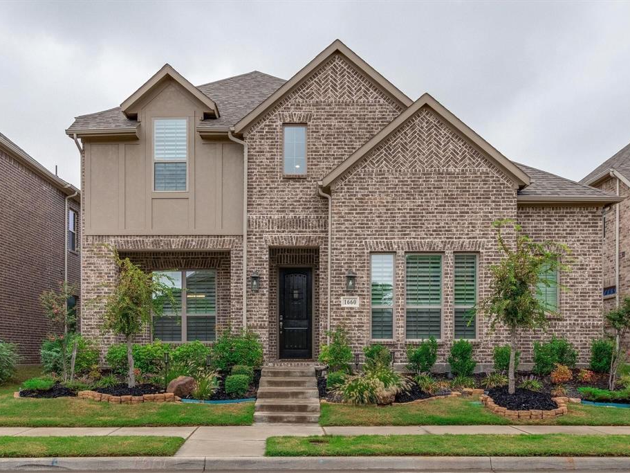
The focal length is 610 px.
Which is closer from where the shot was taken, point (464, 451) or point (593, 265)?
point (464, 451)

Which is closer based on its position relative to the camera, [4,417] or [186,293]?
[4,417]

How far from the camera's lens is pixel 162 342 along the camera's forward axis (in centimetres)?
1582

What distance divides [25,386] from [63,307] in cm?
184

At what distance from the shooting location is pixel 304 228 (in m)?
14.9

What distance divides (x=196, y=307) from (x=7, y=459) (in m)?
8.06

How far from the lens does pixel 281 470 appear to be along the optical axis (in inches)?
315

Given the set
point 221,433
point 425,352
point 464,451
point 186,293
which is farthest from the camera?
point 186,293

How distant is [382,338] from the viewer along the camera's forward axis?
13929mm

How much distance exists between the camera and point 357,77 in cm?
1528

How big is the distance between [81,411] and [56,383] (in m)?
2.50

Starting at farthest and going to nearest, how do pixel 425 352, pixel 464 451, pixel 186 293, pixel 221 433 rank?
pixel 186 293 → pixel 425 352 → pixel 221 433 → pixel 464 451

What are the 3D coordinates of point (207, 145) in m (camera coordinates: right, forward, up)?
(-2.71, 15.51, 2.30)

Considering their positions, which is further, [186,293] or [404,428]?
[186,293]

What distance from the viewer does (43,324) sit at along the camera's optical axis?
20198 millimetres

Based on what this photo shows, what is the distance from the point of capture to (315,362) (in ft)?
49.1

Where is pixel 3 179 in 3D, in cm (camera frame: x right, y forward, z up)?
(-891, 1767, 164)

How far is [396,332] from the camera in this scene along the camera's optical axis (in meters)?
13.8

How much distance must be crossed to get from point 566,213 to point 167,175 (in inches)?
393

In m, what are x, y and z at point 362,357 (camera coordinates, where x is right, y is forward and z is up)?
(1.05, 13.63, -2.70)

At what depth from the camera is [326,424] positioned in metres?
10.6

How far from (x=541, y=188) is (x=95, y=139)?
36.9 feet

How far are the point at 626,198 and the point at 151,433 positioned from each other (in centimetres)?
1563
